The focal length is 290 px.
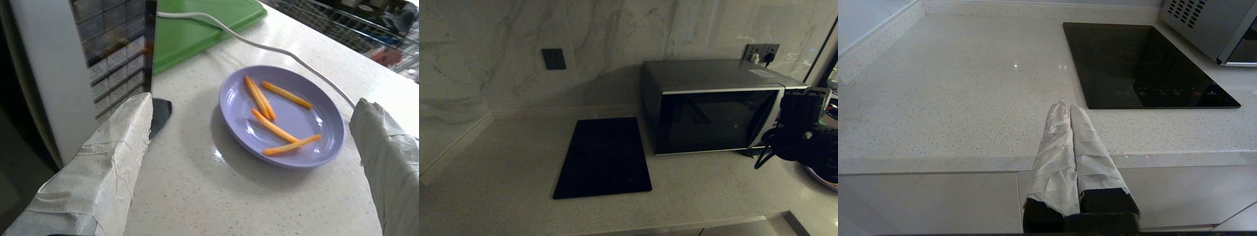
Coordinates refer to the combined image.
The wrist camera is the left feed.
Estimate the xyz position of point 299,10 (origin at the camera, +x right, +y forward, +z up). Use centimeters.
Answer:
(35.4, 113.4, 42.1)

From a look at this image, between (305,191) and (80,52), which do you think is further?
(305,191)

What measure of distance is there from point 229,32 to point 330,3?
69.9cm

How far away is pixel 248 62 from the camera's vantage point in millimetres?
546

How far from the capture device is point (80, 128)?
20.7 cm

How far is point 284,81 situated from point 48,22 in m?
0.420

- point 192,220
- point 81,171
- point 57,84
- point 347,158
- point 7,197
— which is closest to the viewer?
point 81,171

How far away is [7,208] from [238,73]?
34.9 centimetres

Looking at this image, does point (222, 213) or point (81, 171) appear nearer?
point (81, 171)

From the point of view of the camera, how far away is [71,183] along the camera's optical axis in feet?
0.266

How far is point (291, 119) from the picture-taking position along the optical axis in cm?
46.6

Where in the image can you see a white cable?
(260, 46)

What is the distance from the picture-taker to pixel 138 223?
1.044 feet

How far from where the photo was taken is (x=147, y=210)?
33.0 cm

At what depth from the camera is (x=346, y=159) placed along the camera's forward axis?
1.445ft

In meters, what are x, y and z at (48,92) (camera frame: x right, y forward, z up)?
(-0.090, 0.168, 0.014)

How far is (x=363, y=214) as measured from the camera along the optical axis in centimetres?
38.3

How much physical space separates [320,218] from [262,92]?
0.724ft
